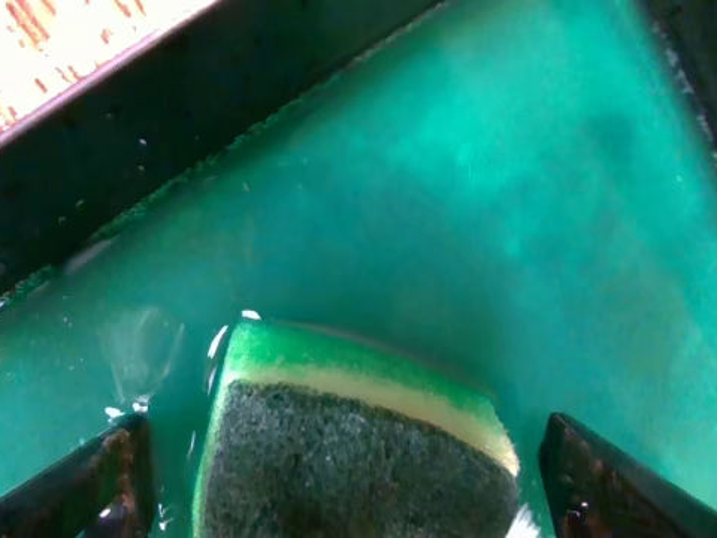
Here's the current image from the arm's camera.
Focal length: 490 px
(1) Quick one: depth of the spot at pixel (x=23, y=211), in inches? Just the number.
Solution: 2.7
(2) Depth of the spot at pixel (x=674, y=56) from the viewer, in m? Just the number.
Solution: 0.102
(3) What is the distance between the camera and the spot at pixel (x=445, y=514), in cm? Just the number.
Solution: 8.1
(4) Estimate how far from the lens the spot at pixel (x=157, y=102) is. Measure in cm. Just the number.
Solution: 6.7
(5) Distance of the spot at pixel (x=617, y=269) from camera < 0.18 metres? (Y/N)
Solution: Y
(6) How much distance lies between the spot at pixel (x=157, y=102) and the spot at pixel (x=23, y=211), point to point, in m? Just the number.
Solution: 0.026
